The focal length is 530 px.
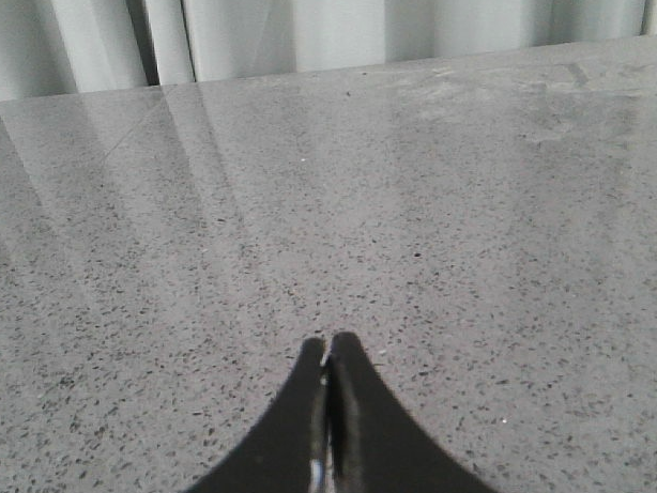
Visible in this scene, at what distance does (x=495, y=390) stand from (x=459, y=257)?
8.7cm

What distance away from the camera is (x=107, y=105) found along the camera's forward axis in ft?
1.904

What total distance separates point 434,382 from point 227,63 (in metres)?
0.529

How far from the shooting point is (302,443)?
7.4 cm

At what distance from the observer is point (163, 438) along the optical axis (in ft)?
0.626

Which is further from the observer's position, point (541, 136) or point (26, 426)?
point (541, 136)

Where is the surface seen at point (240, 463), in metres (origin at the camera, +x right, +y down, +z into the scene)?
(-0.011, 0.028, 0.069)

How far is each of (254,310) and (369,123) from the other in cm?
25.7

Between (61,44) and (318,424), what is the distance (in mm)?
704

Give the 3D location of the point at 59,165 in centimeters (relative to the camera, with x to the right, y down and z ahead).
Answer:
(-22.3, -6.7, 43.8)

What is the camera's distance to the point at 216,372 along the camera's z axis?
0.706 feet

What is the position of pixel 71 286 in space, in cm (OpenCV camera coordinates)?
(-13.5, 2.1, 28.0)

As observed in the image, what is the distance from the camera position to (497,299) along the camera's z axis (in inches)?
9.31

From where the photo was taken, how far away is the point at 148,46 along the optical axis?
630 mm

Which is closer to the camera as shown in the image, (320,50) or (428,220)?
(428,220)

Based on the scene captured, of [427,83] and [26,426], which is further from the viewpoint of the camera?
[427,83]

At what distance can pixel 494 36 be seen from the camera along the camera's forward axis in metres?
0.622

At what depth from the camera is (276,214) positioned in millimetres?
326

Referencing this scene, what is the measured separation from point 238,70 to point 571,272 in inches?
19.67

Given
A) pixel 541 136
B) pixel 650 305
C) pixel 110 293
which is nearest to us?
pixel 650 305

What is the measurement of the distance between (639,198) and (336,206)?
0.564 ft

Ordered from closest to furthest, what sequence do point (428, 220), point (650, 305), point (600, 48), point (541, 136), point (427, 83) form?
1. point (650, 305)
2. point (428, 220)
3. point (541, 136)
4. point (427, 83)
5. point (600, 48)

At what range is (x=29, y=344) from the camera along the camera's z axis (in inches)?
9.56
